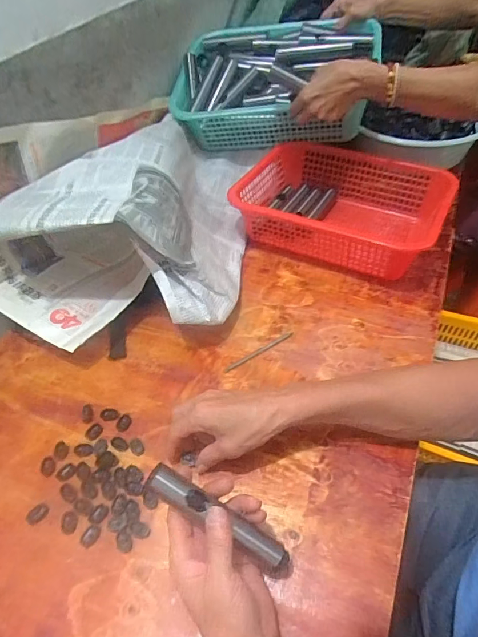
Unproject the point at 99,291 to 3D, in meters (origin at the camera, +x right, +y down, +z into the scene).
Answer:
(-0.203, -0.034, 0.599)

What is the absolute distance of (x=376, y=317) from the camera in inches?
22.94

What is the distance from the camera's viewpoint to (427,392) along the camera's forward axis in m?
0.392

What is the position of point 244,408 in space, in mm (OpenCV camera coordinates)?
(7, 97, 406)

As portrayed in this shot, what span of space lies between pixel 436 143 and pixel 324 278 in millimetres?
331

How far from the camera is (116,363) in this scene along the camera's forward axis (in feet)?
1.826

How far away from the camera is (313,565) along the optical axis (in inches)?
14.26

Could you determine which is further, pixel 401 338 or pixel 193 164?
pixel 193 164

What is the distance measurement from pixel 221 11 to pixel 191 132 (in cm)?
25.7

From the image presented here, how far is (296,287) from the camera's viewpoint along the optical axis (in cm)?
63.9

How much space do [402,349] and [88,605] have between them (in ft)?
1.545

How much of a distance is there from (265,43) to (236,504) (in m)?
0.782

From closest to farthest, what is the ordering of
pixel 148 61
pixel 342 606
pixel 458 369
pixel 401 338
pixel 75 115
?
pixel 342 606 → pixel 458 369 → pixel 401 338 → pixel 75 115 → pixel 148 61

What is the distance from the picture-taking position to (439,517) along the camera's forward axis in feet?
1.466

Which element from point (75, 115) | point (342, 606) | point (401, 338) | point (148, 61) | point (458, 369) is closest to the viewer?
point (342, 606)

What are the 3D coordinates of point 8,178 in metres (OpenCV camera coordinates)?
(-0.302, -0.180, 0.559)

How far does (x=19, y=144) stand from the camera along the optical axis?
0.559 metres

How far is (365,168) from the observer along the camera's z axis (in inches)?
28.82

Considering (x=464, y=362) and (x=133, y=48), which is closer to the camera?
(x=464, y=362)

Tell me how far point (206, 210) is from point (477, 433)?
53.6 centimetres

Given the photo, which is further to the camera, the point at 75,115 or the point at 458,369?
the point at 75,115

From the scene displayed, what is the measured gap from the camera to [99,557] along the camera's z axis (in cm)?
38.3

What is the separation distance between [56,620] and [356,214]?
2.372ft
